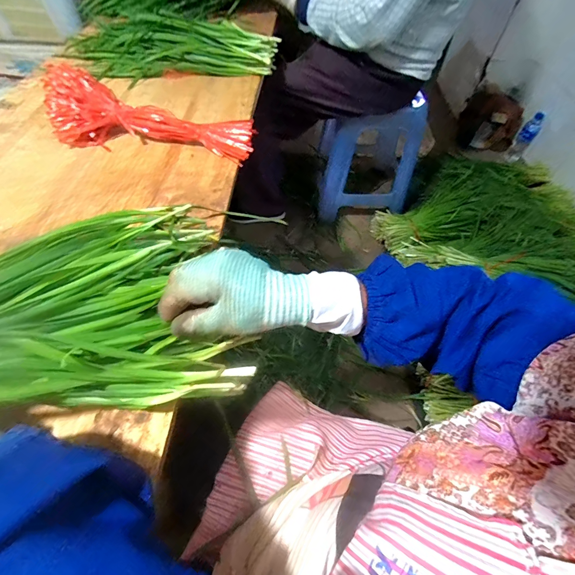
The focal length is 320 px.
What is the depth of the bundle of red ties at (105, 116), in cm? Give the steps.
Edge pixels: (45, 95), (248, 158)
Actual span ≈ 32.8 cm
Span in the image = √((248 - 45)² + (158 - 95)²) = 213 px
Distance = focal length · actual span / span in the image = 320 · 32.8 / 213 = 49.3 cm
